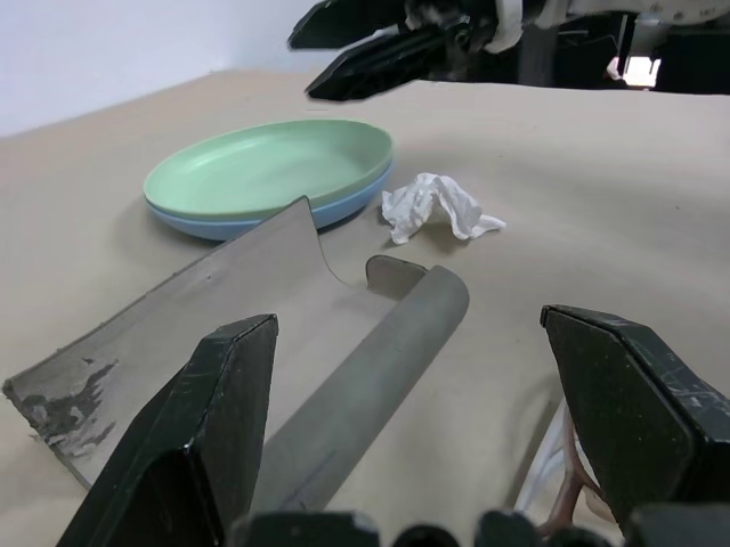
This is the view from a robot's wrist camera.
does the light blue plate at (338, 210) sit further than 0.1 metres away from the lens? Yes
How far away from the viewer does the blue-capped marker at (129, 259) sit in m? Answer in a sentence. I can't find the blue-capped marker in this picture.
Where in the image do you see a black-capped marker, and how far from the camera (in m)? I can't answer that: there isn't a black-capped marker in the photo.
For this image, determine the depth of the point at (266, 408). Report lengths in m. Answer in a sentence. The camera sees the point at (266, 408) at a depth of 0.093 metres.
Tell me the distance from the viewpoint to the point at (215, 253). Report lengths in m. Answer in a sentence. The scene depth at the point at (215, 253) is 0.196 metres.
